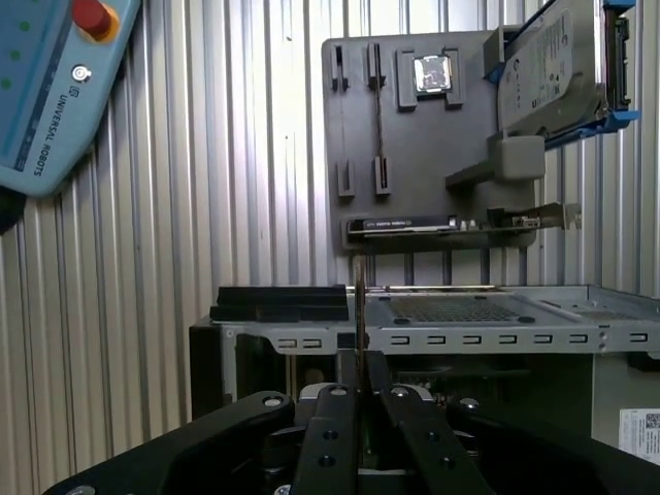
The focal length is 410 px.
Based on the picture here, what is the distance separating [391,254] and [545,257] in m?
0.159

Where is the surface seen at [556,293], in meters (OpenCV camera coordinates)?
(0.228, 0.042, 0.410)

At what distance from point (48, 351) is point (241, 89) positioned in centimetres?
34.0

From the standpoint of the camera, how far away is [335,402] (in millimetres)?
114

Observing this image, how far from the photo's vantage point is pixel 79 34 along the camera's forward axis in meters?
0.371

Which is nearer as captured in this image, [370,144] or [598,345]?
[598,345]

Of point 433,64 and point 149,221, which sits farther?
point 149,221

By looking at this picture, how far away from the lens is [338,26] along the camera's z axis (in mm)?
404

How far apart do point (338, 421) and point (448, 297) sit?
27.3 centimetres

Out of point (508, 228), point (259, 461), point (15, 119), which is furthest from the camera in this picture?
point (15, 119)

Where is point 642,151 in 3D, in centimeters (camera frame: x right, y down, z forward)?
(31.9, -10.4, 41.2)

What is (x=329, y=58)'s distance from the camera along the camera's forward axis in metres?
0.399

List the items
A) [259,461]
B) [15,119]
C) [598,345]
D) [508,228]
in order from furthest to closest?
[15,119] > [508,228] > [598,345] > [259,461]

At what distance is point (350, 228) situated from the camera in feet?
1.122

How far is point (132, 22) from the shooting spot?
380 millimetres

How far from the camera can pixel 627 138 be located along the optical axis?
411mm

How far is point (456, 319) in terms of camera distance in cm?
26.7

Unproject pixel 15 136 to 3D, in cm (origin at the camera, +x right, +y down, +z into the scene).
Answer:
(-29.6, -10.9, 37.9)

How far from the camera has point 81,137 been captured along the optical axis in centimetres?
37.8

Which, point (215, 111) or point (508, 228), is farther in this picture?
point (215, 111)

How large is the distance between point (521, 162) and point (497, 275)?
7.01 inches

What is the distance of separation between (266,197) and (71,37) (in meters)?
0.228

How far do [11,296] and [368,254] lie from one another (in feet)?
1.223
